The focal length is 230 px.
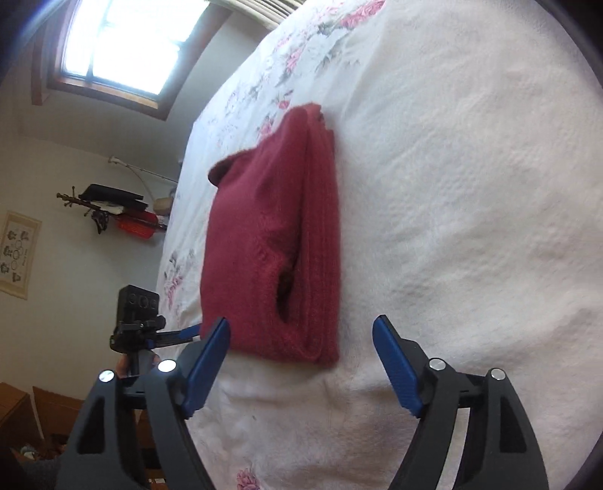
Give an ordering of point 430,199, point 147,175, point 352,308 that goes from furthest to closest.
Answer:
point 147,175
point 352,308
point 430,199

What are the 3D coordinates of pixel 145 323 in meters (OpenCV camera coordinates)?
(-0.213, 0.089, 0.256)

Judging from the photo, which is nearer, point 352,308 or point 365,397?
point 365,397

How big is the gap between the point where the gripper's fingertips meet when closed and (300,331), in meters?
0.05

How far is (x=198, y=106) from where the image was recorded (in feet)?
5.43

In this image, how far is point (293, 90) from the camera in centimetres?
35.4

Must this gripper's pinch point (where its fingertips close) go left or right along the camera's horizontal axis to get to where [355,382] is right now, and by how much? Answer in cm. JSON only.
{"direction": "right", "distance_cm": 3.6}

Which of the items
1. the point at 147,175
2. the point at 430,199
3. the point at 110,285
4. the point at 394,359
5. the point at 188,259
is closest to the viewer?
the point at 394,359

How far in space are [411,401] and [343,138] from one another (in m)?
0.22

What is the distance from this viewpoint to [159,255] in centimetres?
236.7

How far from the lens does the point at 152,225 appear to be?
6.992ft

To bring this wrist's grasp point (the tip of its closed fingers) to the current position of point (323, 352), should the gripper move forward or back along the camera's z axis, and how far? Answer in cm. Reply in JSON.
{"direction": "forward", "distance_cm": 3.0}

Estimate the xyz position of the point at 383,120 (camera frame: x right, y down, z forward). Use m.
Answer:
(0.073, -0.124, 0.172)

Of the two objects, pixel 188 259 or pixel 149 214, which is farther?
pixel 149 214

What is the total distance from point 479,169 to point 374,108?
0.410 ft

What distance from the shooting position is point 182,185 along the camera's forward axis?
107.5 centimetres

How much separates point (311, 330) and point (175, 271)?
69.7 cm

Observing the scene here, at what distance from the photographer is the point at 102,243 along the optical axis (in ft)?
6.08

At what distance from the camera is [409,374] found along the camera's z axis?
70 mm

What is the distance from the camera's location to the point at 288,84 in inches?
15.54

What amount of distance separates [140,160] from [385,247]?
3.08 meters

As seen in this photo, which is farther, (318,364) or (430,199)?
(318,364)

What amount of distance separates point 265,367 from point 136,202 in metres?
2.39

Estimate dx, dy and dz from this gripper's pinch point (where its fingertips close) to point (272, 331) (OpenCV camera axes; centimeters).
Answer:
(-2.4, 2.0, 4.3)

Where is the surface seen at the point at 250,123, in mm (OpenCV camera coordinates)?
(-138, -364, 538)

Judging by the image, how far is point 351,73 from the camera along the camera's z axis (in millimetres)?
220

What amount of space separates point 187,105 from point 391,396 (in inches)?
95.03
